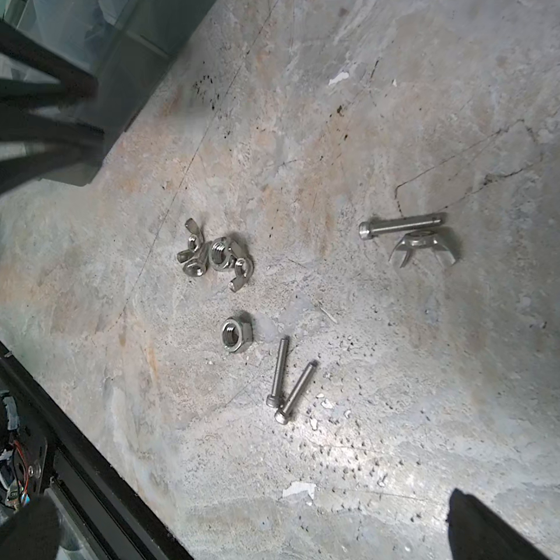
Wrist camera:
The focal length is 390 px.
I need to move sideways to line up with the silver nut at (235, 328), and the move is 6 mm to the left.
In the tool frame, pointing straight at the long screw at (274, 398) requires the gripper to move down.
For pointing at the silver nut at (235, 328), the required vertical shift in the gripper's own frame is down.
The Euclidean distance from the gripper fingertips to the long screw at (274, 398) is 121 mm.
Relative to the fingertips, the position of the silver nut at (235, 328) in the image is higher.
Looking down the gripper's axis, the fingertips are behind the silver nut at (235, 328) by 144 mm.
